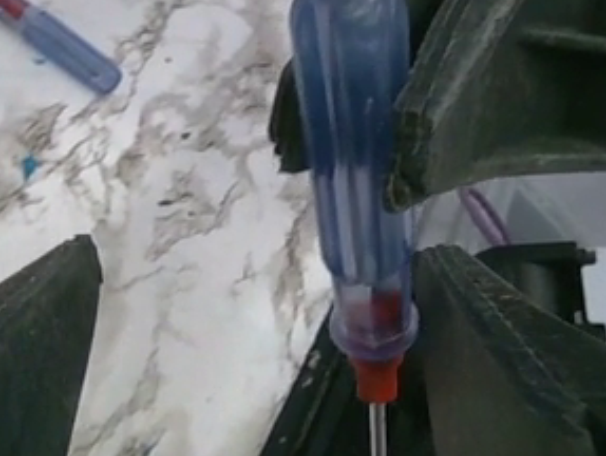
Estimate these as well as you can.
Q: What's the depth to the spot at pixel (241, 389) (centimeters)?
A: Roughly 47.2cm.
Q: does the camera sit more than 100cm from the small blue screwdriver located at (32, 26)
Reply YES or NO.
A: NO.
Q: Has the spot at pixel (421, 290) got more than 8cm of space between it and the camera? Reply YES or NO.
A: YES.
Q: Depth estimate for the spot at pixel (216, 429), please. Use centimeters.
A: Roughly 45.2cm.
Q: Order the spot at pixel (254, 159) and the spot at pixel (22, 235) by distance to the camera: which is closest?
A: The spot at pixel (22, 235).
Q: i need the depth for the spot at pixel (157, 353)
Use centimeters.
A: Roughly 44.6cm.
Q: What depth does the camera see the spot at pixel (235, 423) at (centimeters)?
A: Roughly 46.1cm.
